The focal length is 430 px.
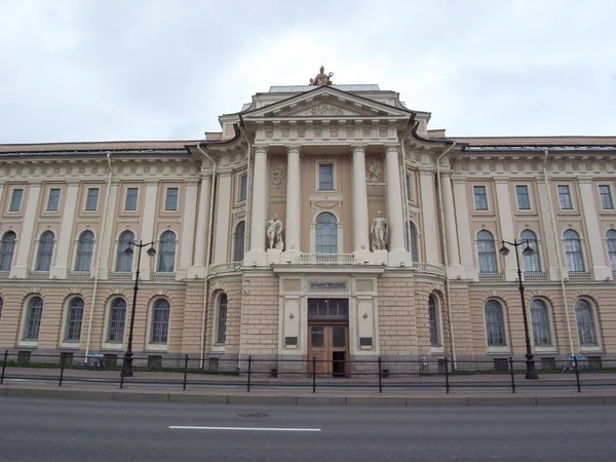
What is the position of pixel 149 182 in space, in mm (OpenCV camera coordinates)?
(-12289, -3778, 33438)

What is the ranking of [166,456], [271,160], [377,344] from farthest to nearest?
[271,160], [377,344], [166,456]

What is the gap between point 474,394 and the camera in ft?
45.5

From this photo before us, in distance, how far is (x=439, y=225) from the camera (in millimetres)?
30469

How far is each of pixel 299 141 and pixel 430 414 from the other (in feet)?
64.3

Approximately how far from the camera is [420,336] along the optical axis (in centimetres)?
2538

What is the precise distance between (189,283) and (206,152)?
31.6 feet

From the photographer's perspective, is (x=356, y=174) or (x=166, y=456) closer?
(x=166, y=456)

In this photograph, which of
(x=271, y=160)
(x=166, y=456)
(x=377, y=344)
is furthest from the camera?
(x=271, y=160)

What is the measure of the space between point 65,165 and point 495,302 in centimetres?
3416

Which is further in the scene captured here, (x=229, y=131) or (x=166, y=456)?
(x=229, y=131)

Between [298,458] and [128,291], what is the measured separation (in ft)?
90.1

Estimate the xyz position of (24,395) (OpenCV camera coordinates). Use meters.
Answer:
(-9.33, 5.41, 14.18)

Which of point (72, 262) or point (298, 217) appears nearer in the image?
point (298, 217)

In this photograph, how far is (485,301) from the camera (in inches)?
1190

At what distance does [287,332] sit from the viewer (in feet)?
79.3

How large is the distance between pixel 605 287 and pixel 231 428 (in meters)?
30.7

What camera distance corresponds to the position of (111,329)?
31109mm

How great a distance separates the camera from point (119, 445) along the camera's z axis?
7539 millimetres

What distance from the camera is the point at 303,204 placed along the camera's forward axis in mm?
27672

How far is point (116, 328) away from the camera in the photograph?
31.1 metres

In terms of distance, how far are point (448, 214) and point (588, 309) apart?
1188 centimetres

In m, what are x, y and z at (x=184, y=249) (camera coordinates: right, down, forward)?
(-9.06, 1.39, 31.62)
